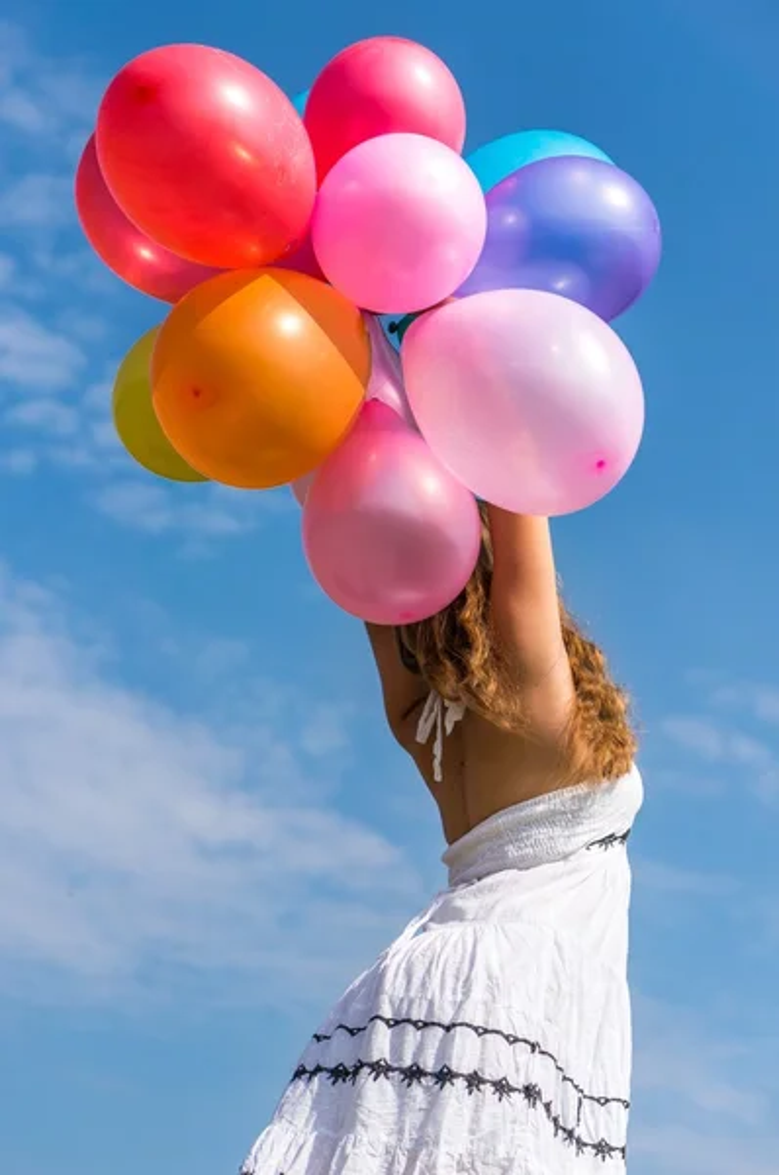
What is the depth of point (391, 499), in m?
2.455
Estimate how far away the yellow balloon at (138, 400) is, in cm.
312.7
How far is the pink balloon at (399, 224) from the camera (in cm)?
245.5
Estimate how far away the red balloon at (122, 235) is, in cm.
278.9
